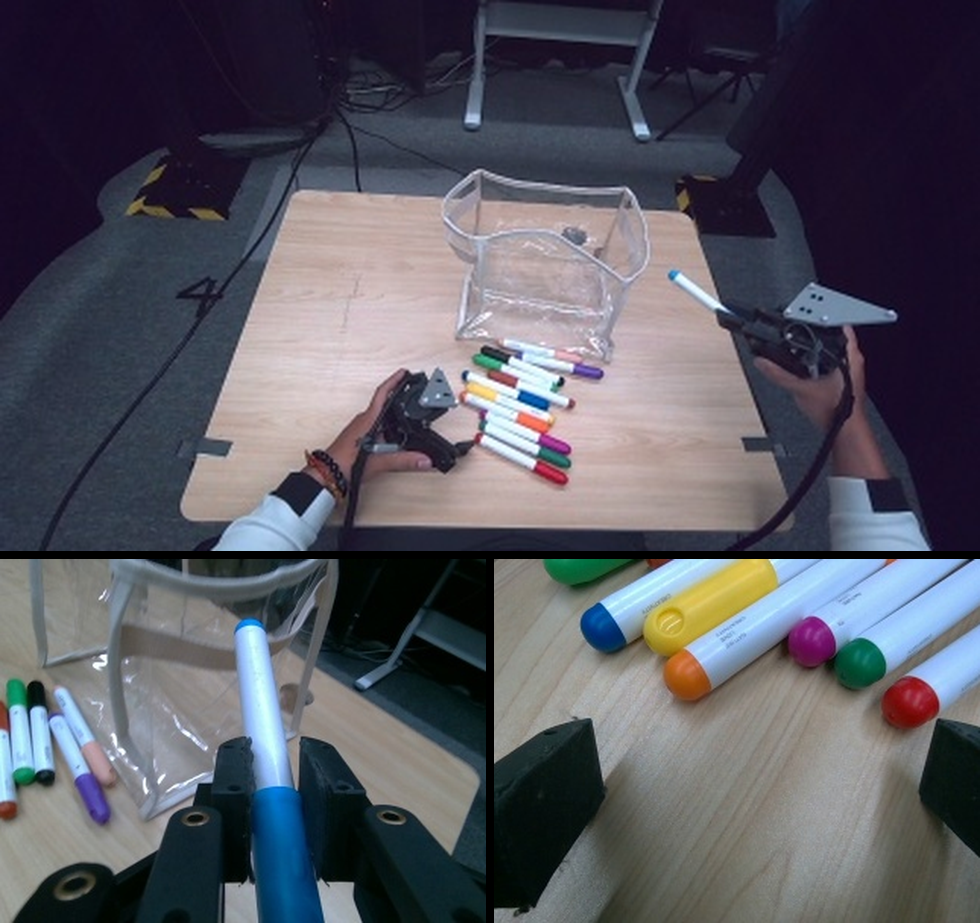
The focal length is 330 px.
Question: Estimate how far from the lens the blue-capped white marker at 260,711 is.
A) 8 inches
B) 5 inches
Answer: B

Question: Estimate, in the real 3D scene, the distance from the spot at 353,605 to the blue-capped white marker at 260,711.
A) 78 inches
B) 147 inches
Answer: A

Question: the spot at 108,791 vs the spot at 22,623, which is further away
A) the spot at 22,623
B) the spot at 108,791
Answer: A

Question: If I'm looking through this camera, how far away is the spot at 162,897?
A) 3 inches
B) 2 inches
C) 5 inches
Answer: B

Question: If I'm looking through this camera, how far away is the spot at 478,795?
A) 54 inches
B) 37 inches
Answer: A

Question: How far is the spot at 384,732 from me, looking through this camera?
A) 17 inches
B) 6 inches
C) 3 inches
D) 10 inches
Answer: A

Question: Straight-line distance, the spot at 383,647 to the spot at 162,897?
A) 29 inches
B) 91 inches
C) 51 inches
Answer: B

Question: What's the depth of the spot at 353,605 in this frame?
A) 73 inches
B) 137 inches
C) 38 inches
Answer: A

